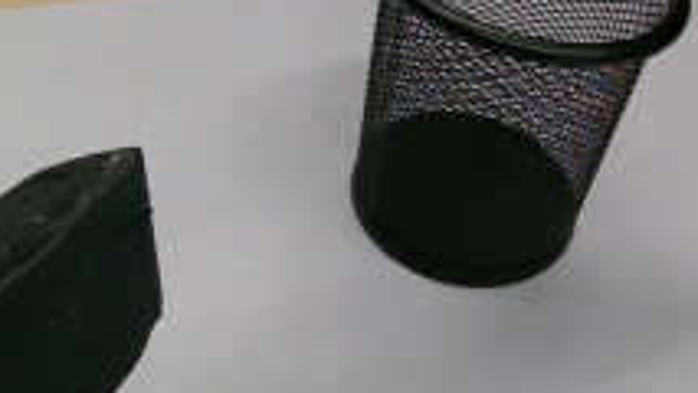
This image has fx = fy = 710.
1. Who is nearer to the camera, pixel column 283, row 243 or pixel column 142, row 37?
pixel column 283, row 243
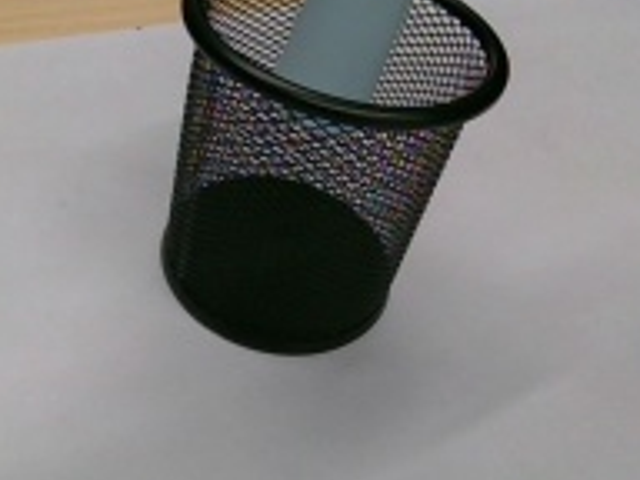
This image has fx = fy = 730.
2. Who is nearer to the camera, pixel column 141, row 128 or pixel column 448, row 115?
pixel column 448, row 115
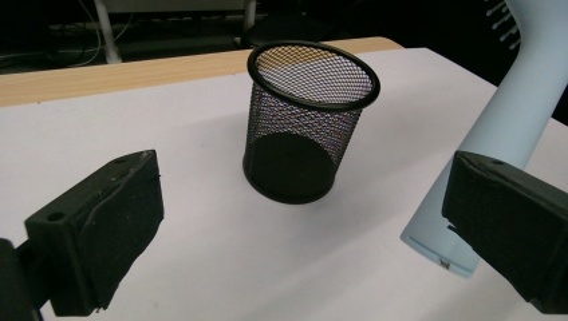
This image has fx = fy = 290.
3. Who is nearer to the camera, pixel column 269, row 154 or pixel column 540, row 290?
pixel column 540, row 290
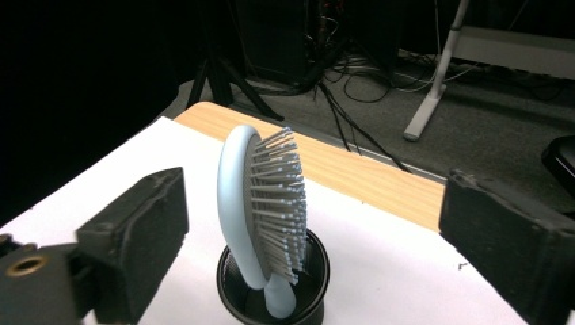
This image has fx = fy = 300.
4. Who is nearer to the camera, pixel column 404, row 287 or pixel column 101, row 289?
pixel column 101, row 289
